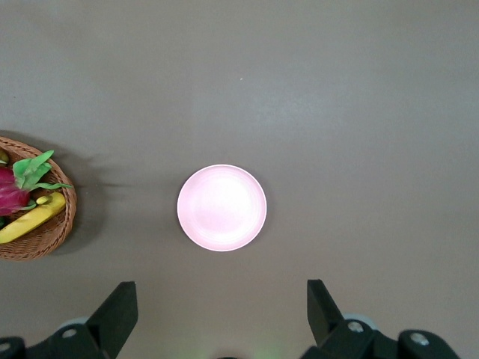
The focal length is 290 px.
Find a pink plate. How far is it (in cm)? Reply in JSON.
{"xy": [221, 200], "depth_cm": 65.0}
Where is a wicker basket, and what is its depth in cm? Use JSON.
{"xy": [37, 243], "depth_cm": 61.6}
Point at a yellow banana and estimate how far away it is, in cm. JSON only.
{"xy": [52, 203], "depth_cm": 56.9}
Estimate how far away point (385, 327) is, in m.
0.718
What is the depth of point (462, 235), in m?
0.691
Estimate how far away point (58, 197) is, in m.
0.571
